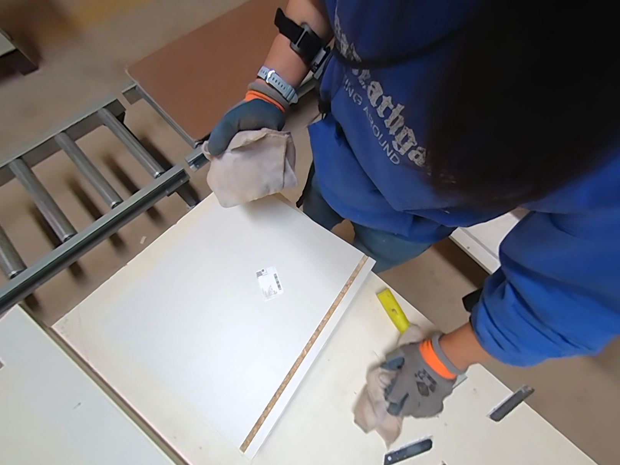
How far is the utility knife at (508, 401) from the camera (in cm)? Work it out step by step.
Edges: (491, 419), (530, 386)
Real span across the line of sight ~ 9.3 cm
Span in the image = sqrt((530 - 491)**2 + (419 - 386)**2) = 51 px
Focal length ~ 270 px
Depth = focal length * real span / span in the image = 270 * 9.3 / 51 = 49.2 cm
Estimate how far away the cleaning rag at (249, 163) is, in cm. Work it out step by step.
Edges: (206, 178), (295, 151)
Real span across the line of sight ~ 15.5 cm
Span in the image = sqrt((295 - 206)**2 + (178 - 151)**2) = 93 px
Depth = focal length * real span / span in the image = 270 * 15.5 / 93 = 45.0 cm
